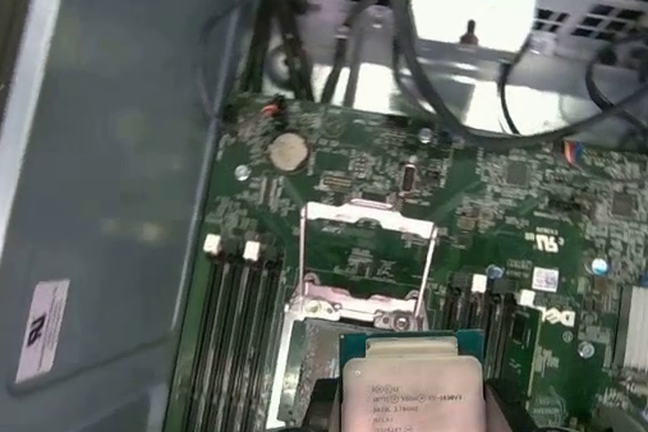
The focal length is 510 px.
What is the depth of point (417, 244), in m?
0.269
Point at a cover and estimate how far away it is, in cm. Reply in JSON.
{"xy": [363, 307], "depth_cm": 26.1}
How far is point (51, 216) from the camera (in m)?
0.157
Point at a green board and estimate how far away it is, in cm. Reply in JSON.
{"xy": [591, 226], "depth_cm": 27.0}
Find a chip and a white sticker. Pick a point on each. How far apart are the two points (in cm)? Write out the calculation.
Chip: at (409, 410), depth ~ 15.1 cm
White sticker: at (40, 332), depth ~ 15.9 cm
Difference across the image ~ 11.8 cm
Depth difference = 15.9 - 15.1 = 0.8 cm
Distance = sqrt(difference across the image**2 + depth difference**2) = sqrt(11.8**2 + 0.8**2) = 11.8 cm
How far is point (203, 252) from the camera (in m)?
0.260
